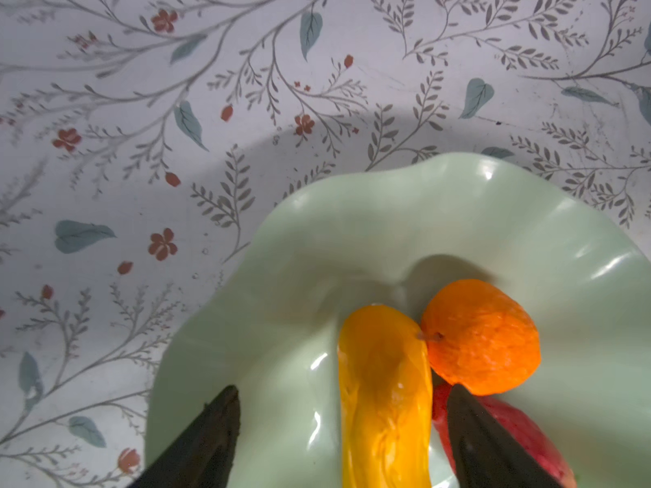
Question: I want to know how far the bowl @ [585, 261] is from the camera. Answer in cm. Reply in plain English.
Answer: Depth: 12.5 cm.

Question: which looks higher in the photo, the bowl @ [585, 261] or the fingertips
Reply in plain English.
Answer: In the photo, the bowl @ [585, 261] appears higher than the fingertips.

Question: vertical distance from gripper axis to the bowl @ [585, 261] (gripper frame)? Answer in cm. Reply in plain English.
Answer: Moving 2.5 cm up aligns it.

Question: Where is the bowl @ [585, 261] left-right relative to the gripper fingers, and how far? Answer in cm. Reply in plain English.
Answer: From here, 11.2 cm to the right.

